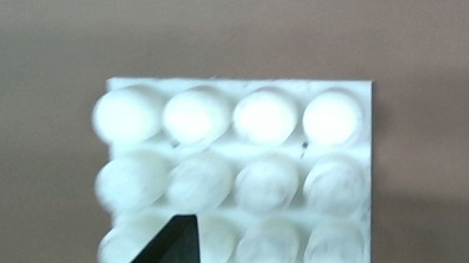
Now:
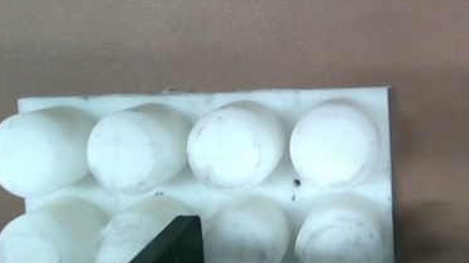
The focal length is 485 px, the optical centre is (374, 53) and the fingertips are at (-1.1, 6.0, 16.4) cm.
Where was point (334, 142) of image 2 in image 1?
[333, 117]
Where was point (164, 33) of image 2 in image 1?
[213, 35]
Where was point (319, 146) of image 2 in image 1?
[322, 119]
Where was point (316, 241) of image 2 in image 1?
[318, 182]
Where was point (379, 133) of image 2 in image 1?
[364, 113]
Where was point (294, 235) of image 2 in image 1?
[302, 180]
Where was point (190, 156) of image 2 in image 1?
[235, 123]
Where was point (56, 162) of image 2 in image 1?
[141, 124]
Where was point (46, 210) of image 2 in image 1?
[133, 155]
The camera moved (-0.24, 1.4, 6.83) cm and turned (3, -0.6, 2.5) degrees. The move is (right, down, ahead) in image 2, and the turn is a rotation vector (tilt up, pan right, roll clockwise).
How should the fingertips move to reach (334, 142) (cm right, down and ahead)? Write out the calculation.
In image 1: (333, 117)
Lens distortion: small
Corrected for the turn = (333, 117) rotated by (-3, 0.6, -2.5) degrees = (341, 145)
Shift in x = 341 - 334 = 7 px, too small to triangulate
Depth by eye ≈ 14.9 cm
Right of the camera = (x - centre x) · depth / focal length = (334 - 374) · 14.9 / 485 = -1.2 cm
Down from the camera = (y - centre y) · depth / focal length = (142 - 53) · 14.9 / 485 = 2.7 cm
Offset = (right, down, depth) - fingertips = (-1.2, 2.7, 14.9) - (-1.1, 6.0, 16.4) = (-0.1, -3.3, -1.5) cm
Between the fingers? no
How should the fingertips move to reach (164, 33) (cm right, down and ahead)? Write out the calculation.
In image 1: (213, 35)
Lens distortion: small
Corrected for the turn = (213, 35) rotated by (-3, 0.6, -2.5) degrees = (219, 67)
Shift in x = 219 - 164 = 55 px
Pixels from centre = 219 - 374 = -155 px
Depth = (focal length · move right - pixels from centre · move ahead) / shift = (485 · (-0.24) - (-155) · 6.83) / 55 = (-116.4 - (-1058.65)) / 55 = 942.25 / 55 = 17.1 cm
Right of the camera = (x - centre x) · depth / focal length = (164 - 374) · 17.1 / 485 = -7.4 cm
Down from the camera = (y - centre y) · depth / focal length = (33 - 53) · 17.1 / 485 = -0.7 cm
Offset = (right, down, depth) - fingertips = (-7.4, -0.7, 17.1) - (-1.1, 6.0, 16.4) = (-6.3, -6.7, 0.7) cm
Between the fingers? no
